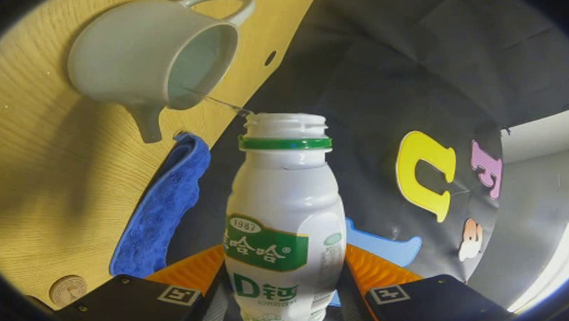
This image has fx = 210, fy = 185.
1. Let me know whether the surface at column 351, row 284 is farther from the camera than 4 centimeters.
Yes.
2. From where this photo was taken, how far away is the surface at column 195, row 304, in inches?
It's about 2 inches away.
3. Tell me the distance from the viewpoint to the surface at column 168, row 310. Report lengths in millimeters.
Roughly 47 millimeters.
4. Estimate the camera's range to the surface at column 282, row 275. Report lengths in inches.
Roughly 3 inches.
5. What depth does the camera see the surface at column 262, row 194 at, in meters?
The camera is 0.08 meters from the surface at column 262, row 194.
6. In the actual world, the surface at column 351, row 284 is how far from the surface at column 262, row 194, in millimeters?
Close to 69 millimeters.
